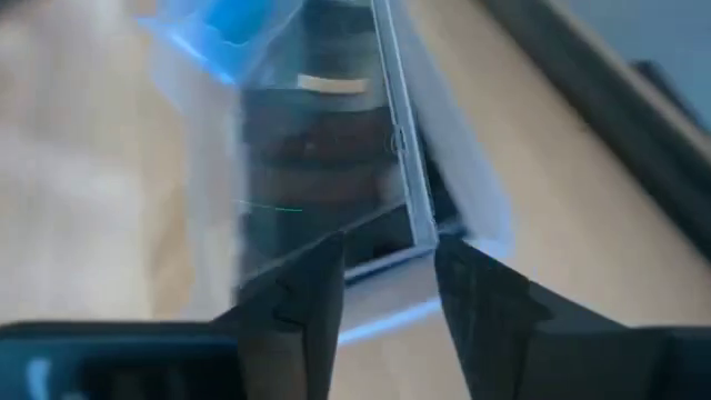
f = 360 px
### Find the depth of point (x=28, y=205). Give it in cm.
34.5 cm

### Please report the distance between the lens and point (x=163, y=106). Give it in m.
0.334 m

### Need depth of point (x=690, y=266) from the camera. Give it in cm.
15.7 cm

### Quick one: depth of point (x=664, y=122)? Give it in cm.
16.9 cm

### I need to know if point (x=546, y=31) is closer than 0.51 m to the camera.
yes

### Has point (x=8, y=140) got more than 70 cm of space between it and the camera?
no

